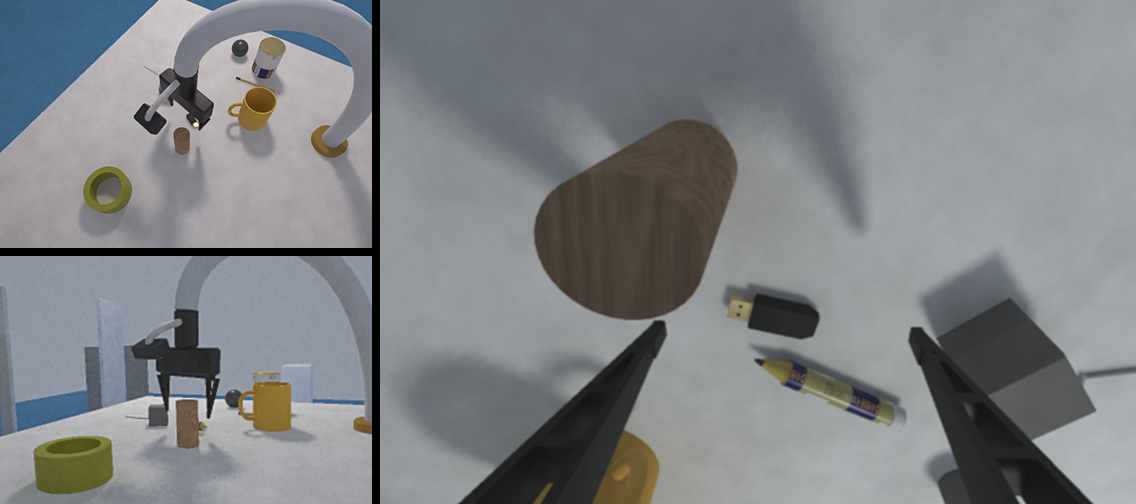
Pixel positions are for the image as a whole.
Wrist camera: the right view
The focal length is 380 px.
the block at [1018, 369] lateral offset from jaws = Right: 10.6 cm.
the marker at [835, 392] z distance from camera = 21.6 cm.
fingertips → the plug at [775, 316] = 3.8 cm.
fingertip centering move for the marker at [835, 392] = Right: 2.7 cm, then down: 7.0 cm.
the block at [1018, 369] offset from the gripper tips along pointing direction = 0.7 cm.
